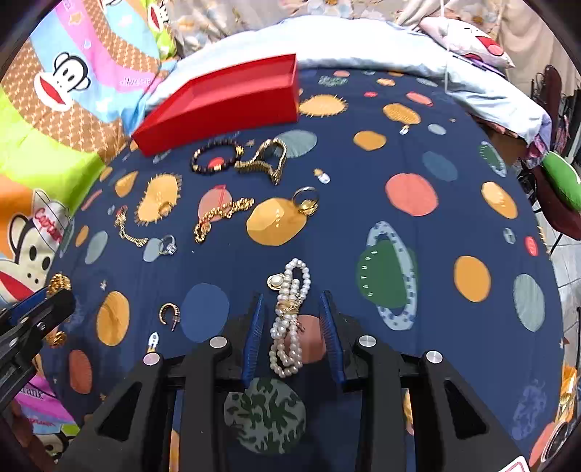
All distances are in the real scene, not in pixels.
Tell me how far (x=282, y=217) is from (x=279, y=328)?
8.4cm

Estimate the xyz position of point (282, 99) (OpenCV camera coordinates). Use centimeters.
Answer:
(-1.0, -16.3, 21.6)

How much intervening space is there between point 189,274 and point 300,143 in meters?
0.17

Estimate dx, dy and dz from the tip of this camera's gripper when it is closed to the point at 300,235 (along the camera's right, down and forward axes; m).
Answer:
(0.005, -0.043, 0.031)

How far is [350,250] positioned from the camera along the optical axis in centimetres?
14.9

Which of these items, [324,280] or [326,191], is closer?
[324,280]

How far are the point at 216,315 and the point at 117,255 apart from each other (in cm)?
14.5

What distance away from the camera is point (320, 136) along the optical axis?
0.725 feet

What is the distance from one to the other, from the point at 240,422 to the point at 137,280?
145 mm

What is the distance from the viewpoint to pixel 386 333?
0.12m

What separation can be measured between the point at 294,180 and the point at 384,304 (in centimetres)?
12.5

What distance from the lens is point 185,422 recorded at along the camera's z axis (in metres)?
0.04

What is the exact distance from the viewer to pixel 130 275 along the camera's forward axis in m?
0.17

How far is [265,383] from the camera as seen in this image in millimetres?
113

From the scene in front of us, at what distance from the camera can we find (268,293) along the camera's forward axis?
14.3 centimetres

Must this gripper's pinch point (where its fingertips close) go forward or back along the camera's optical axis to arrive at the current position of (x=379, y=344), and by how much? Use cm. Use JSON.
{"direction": "back", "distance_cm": 5.7}

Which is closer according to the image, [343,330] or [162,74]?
[343,330]

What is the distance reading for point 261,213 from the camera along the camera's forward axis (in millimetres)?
178

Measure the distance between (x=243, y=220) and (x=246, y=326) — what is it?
0.347 feet

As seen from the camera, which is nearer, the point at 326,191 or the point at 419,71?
the point at 326,191

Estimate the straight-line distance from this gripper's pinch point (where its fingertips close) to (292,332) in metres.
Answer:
0.02

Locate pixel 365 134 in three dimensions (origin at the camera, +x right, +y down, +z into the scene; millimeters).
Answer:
(79, -119, 214)

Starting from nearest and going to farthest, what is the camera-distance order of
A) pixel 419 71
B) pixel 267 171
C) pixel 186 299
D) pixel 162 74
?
pixel 186 299, pixel 267 171, pixel 419 71, pixel 162 74

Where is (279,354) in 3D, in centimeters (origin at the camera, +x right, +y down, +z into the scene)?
(-0.7, 6.3, 11.8)

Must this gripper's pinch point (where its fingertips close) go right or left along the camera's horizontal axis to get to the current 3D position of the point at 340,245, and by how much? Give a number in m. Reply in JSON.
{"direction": "right", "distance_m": 0.032}

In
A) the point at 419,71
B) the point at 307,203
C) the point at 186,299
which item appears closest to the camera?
the point at 186,299

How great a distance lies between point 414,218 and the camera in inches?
6.01
